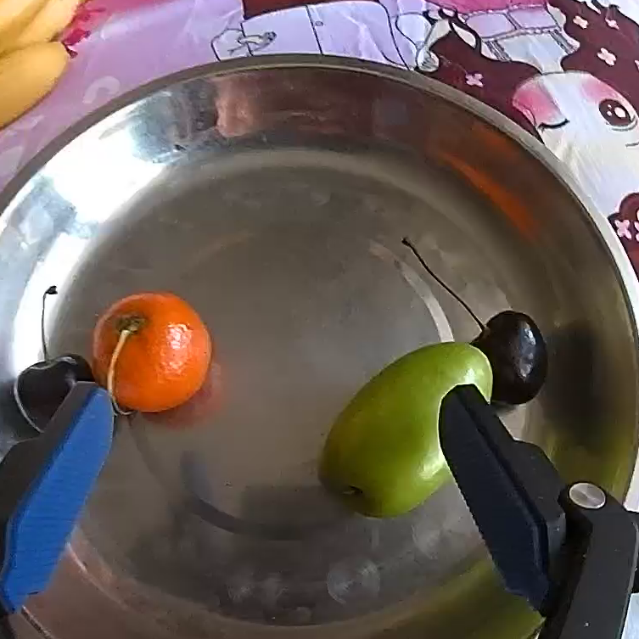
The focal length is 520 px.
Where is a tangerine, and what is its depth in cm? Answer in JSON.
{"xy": [154, 350], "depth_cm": 14.6}
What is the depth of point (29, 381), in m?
0.15
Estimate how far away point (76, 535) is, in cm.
14.3
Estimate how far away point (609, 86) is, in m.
0.23
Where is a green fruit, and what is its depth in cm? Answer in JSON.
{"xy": [389, 431], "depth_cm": 13.0}
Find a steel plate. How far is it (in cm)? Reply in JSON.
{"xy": [262, 75], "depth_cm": 20.2}
